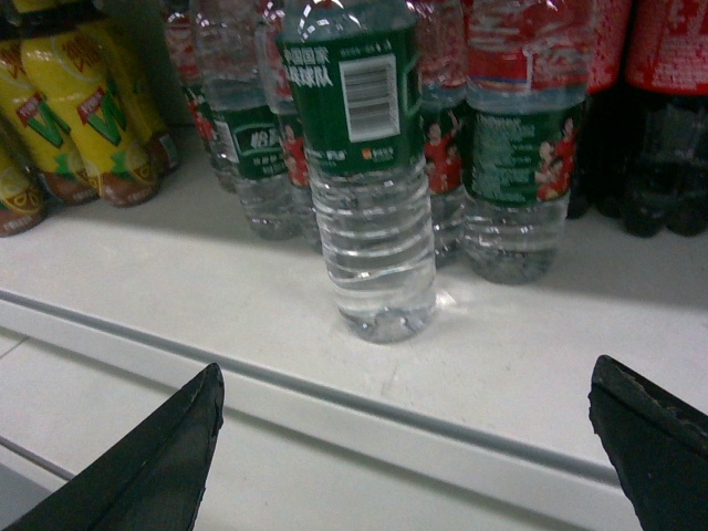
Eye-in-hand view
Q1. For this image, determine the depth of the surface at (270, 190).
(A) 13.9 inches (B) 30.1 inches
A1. (A) 13.9 inches

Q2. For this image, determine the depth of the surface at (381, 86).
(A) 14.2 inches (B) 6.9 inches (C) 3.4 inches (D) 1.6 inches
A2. (B) 6.9 inches

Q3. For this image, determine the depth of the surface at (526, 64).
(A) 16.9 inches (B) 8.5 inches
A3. (B) 8.5 inches

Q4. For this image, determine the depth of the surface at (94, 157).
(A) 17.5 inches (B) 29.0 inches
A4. (A) 17.5 inches

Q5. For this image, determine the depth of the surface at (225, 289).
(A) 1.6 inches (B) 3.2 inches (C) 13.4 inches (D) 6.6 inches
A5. (C) 13.4 inches

